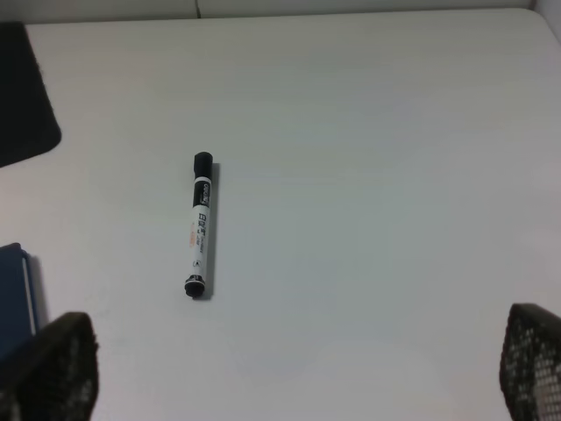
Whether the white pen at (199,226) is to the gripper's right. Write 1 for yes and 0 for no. 0
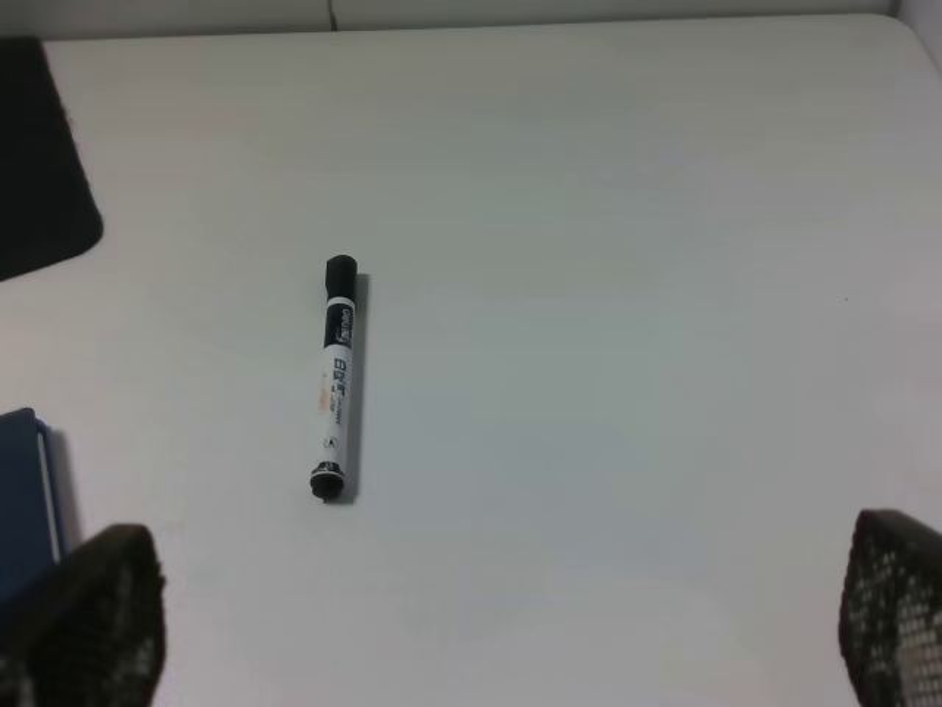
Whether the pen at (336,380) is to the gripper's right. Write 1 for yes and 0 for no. 0
